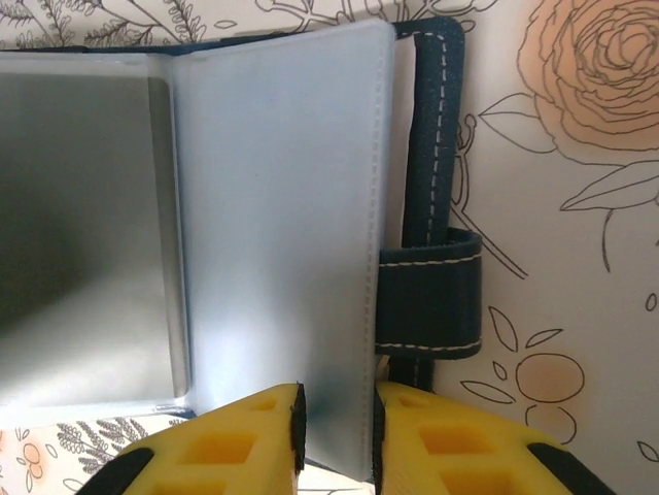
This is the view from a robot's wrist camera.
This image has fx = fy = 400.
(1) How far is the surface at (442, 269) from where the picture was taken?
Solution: 76 millimeters
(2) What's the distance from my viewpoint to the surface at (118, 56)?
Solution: 97 millimeters
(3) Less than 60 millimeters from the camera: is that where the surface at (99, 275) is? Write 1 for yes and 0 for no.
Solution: 0
